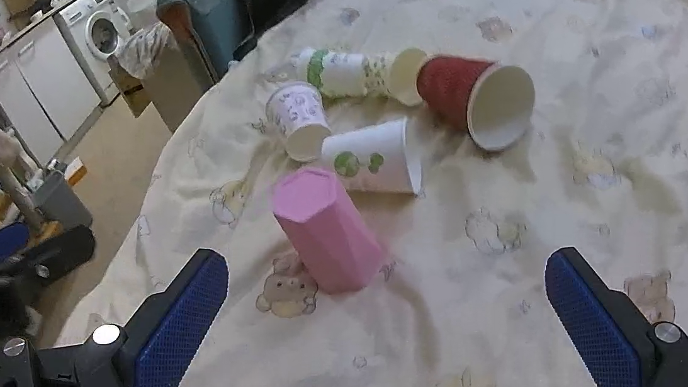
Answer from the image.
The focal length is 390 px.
Determine the physical width of the pink cup @ <340, 252>. Answer in cm. Digits only.
Answer:
5.4
